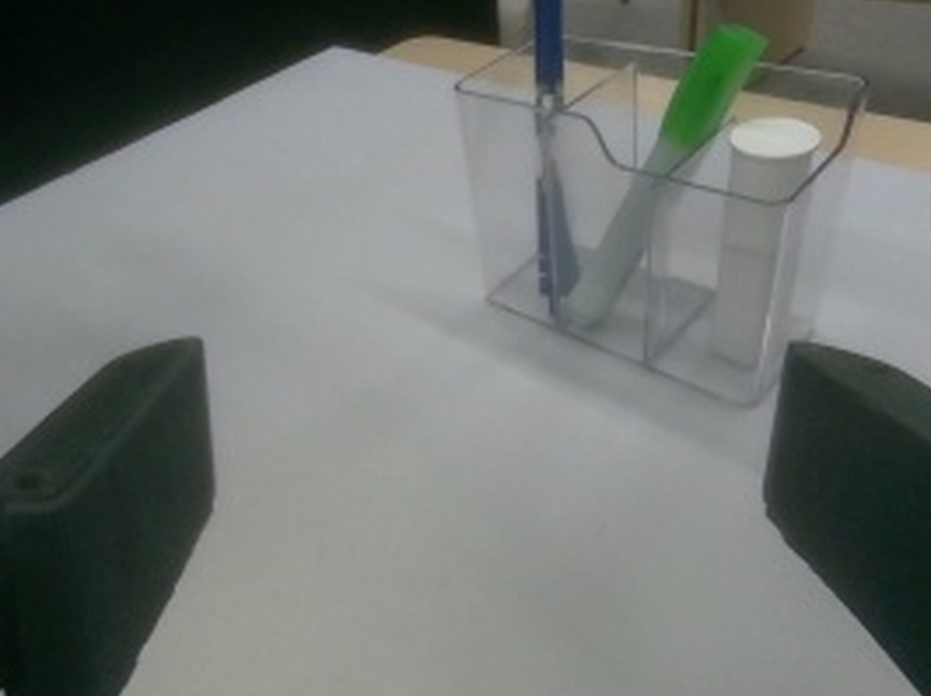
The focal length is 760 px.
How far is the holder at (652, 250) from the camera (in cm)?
26.9
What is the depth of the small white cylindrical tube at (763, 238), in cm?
25.0
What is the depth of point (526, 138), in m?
0.270
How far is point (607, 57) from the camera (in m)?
0.299
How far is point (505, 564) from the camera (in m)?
0.241
